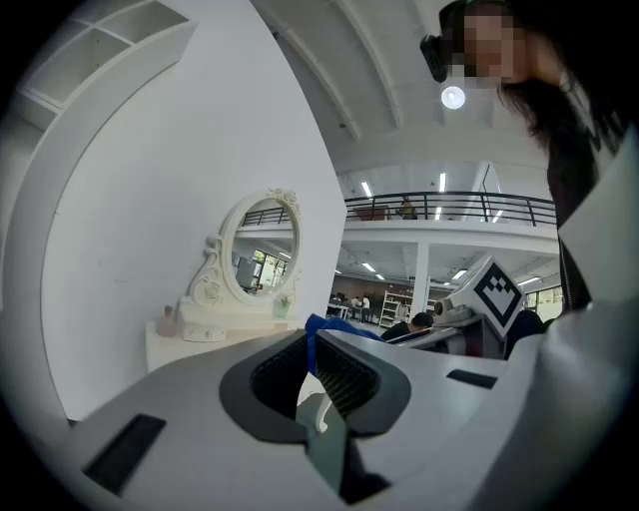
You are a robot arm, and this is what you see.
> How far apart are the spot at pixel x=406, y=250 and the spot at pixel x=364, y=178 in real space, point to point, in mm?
2923 millimeters.
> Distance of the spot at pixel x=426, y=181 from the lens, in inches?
154.5 inches.
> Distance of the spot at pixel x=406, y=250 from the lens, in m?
3.366 meters.
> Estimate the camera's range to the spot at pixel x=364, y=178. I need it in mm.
4722 millimeters.
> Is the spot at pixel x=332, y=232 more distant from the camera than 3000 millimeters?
No.
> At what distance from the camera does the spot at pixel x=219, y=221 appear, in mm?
624 millimeters.
